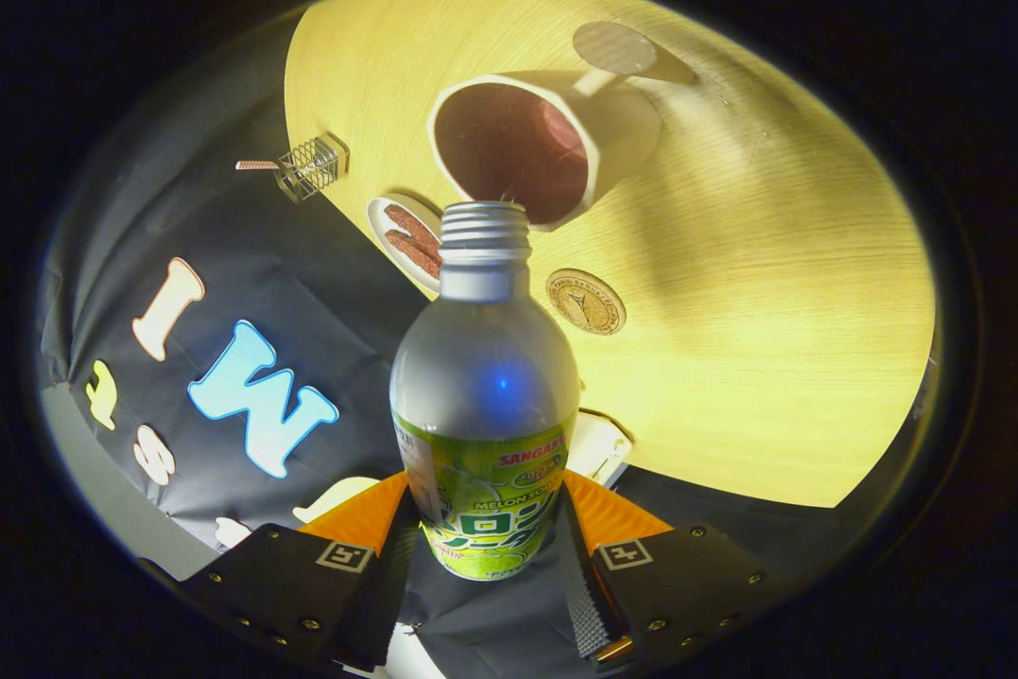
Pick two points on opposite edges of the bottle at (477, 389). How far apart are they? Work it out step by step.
Actual span ≈ 5.9 cm
Edge pixels: (391, 372), (577, 410)
Span in the image = sqrt((577 - 391)^2 + (410 - 372)^2) = 190 px
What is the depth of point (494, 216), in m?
0.08
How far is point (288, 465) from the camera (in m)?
0.59
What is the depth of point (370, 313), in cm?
66.3
